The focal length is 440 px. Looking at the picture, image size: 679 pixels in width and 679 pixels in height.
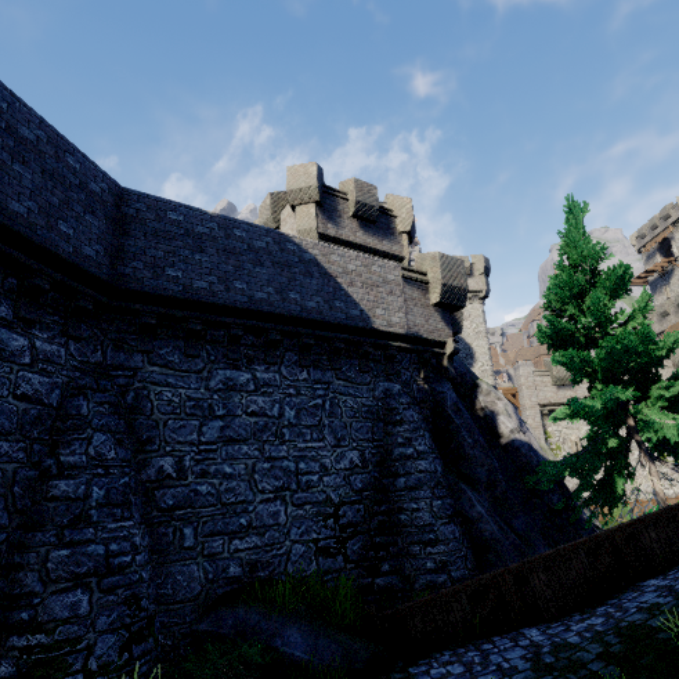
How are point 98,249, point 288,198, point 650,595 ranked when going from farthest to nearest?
point 288,198 → point 98,249 → point 650,595

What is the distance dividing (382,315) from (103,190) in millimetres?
7817

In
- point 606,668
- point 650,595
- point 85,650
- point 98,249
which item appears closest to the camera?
point 606,668

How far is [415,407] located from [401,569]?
4.71 metres

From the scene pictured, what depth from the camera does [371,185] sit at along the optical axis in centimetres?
2113

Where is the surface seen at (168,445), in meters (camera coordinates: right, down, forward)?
(-3.78, 2.41, 10.14)

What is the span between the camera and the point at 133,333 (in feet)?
34.6

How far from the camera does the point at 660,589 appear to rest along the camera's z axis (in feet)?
25.3

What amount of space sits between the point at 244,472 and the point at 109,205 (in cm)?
673

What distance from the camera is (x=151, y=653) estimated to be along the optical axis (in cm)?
783

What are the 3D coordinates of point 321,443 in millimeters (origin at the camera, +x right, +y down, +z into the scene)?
(-456, 2875, 12085)

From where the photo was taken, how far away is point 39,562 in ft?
24.2

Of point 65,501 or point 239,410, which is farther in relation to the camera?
point 239,410

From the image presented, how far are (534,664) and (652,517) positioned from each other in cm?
535

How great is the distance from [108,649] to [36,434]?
3.84m

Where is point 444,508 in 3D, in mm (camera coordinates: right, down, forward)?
(2957, 4732, 11856)

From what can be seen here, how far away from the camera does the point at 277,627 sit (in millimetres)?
8781

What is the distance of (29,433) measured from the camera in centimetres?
820

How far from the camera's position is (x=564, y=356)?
464 inches

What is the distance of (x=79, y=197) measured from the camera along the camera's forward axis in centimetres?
965

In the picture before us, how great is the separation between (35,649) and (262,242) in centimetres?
959

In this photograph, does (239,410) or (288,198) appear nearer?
(239,410)

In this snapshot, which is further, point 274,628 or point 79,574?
point 274,628
